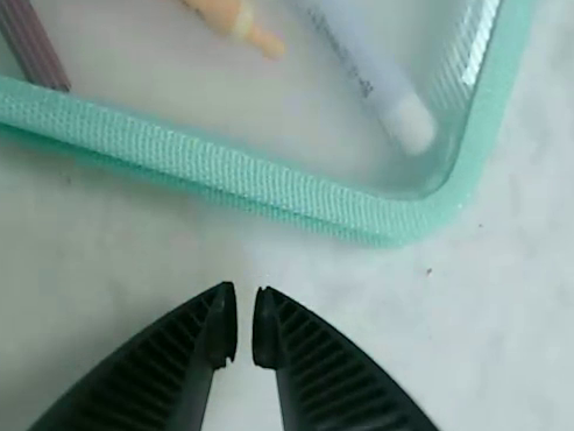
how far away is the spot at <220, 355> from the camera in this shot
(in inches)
5.0 in
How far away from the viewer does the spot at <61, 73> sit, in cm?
15.3 cm
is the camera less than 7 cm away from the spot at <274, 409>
No
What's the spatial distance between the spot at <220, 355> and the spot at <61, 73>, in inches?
3.7 in
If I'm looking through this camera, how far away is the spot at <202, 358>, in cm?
11.5 cm
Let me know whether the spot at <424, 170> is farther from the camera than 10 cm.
Yes
